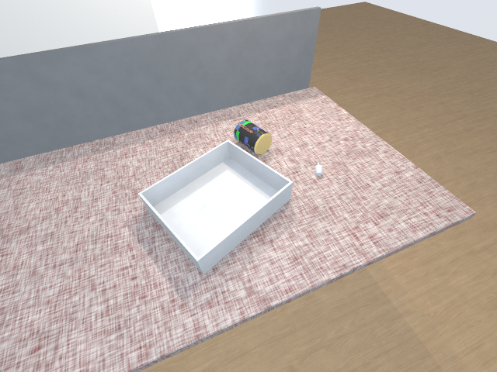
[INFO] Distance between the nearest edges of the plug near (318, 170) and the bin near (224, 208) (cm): 12
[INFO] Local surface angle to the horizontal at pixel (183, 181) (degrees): 89
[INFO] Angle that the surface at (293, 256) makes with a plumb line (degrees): 90
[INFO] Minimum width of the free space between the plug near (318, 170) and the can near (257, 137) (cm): 15
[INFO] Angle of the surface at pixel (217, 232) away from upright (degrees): 90
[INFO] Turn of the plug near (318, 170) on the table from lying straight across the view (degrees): 81
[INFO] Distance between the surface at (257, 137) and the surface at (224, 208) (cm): 24
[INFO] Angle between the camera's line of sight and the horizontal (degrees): 48
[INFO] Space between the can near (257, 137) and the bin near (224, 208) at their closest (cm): 5
